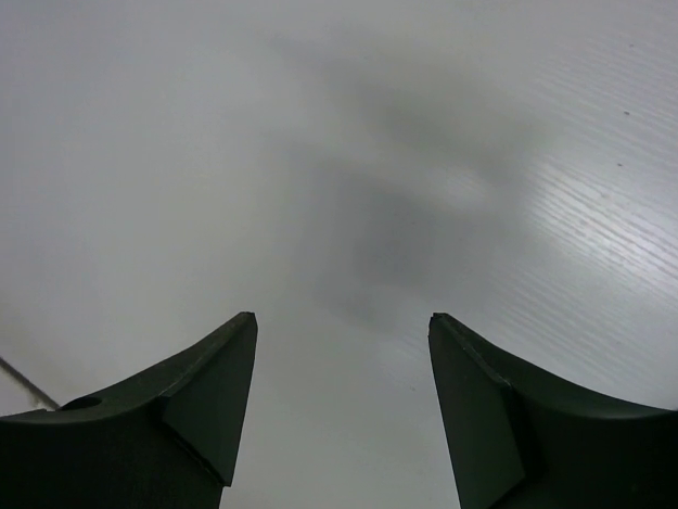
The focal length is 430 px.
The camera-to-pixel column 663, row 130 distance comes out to twenty-two centimetres.
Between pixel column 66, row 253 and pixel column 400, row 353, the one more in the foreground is pixel column 400, row 353.
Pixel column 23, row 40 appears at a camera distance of thirty-five centimetres.
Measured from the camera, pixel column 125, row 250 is thirty-six centimetres away.
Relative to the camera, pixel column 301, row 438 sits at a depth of thirty-three centimetres.
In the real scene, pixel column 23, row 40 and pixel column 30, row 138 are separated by eight centimetres, point to point.
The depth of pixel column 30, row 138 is thirty-seven centimetres.
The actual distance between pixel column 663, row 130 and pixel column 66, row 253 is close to forty-five centimetres.
